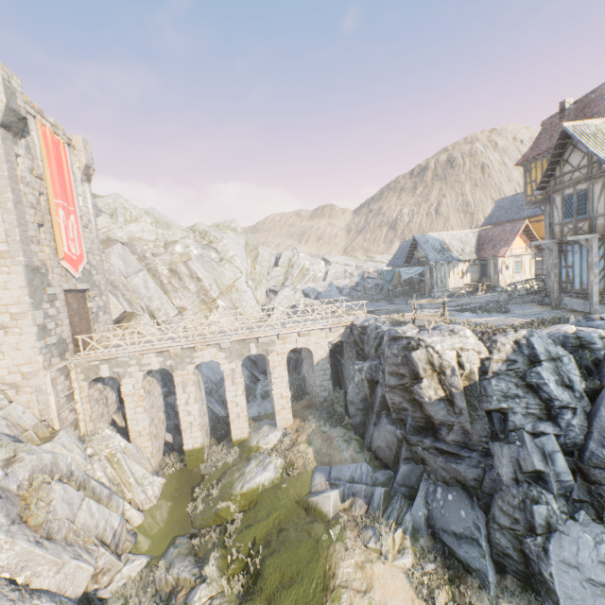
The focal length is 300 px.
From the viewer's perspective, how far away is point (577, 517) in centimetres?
952

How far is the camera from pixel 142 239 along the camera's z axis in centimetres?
3281

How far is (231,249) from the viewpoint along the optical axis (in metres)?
39.4

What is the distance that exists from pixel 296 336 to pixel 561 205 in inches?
683

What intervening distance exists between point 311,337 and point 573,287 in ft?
51.0

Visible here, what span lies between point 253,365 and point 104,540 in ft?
68.0

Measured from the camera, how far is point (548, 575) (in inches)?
359

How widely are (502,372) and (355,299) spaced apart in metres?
24.4

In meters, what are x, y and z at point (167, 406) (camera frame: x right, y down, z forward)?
(-10.52, 8.16, 23.62)

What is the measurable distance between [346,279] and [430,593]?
3484 cm

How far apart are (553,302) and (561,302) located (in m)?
0.50

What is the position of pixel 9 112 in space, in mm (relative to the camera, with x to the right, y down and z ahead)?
(-13986, -9106, 14461)

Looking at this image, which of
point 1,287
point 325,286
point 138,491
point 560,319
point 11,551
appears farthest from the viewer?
point 325,286

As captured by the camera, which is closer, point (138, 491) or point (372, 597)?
point (372, 597)

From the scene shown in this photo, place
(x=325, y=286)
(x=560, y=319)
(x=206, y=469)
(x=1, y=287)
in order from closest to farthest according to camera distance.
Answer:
(x=560, y=319), (x=1, y=287), (x=206, y=469), (x=325, y=286)

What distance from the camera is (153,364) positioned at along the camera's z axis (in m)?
18.6

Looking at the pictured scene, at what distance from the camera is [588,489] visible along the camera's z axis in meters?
9.55

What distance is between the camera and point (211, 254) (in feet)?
122

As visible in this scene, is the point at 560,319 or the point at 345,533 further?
the point at 560,319

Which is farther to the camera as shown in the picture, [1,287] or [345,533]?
[1,287]

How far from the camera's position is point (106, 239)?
95.6ft

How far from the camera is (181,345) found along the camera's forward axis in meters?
18.7

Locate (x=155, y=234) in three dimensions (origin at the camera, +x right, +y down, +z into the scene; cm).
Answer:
(-1654, -760, 3403)
